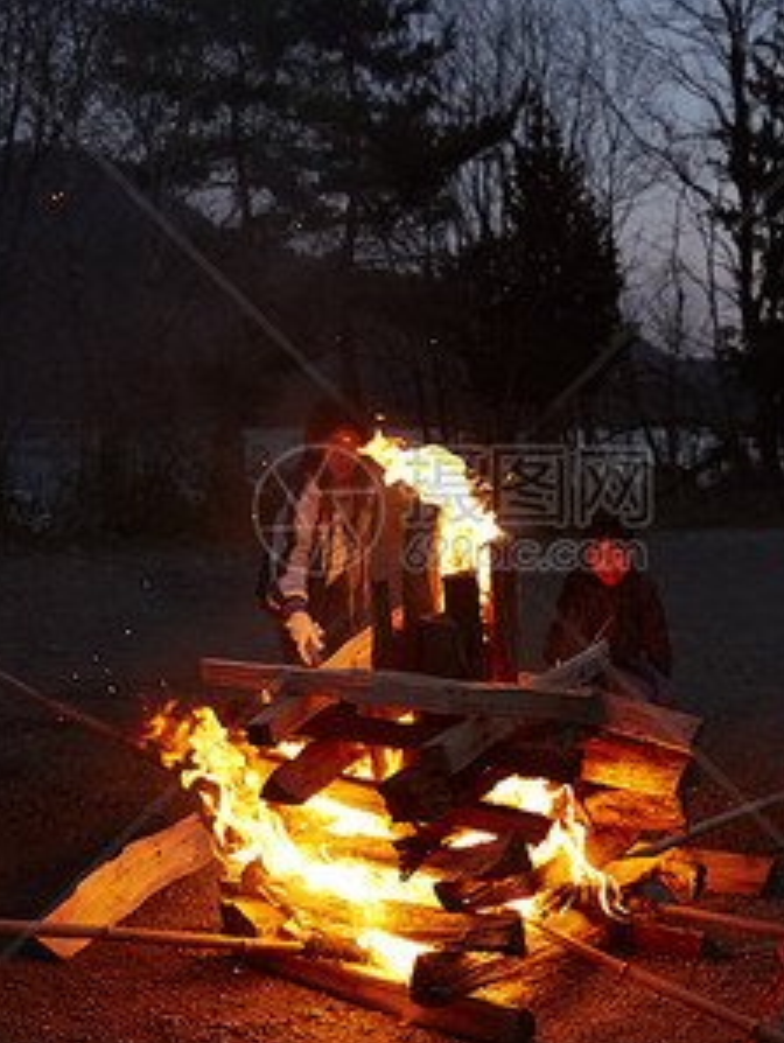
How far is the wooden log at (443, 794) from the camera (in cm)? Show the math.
Endpoints: (391, 820), (502, 769)
True span ≈ 35.4 cm
Span in pixels = sqrt((502 - 391)^2 + (820 - 769)^2) = 122 px
Focal length ≈ 1310 px
Depth = focal length * true span / span in pixels = 1310 * 35.4 / 122 = 380.1 cm
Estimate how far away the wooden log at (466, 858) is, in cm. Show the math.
Endpoints: (398, 866), (530, 854)
True span ≈ 38.8 cm
Span in pixels = sqrt((530 - 398)^2 + (866 - 854)^2) = 133 px
Depth = focal length * true span / span in pixels = 1310 * 38.8 / 133 = 382.2 cm
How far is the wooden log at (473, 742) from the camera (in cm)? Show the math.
Endpoints: (430, 767), (501, 718)
True span ≈ 25.3 cm
Span in pixels = sqrt((501 - 430)^2 + (767 - 718)^2) = 86 px
Depth = focal length * true span / span in pixels = 1310 * 25.3 / 86 = 385.4 cm
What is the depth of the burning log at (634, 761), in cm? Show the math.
Endpoints: (579, 748), (689, 765)
True span ≈ 34.5 cm
Span in pixels = sqrt((689 - 579)^2 + (765 - 748)^2) = 111 px
Depth = focal length * true span / span in pixels = 1310 * 34.5 / 111 = 407.2 cm
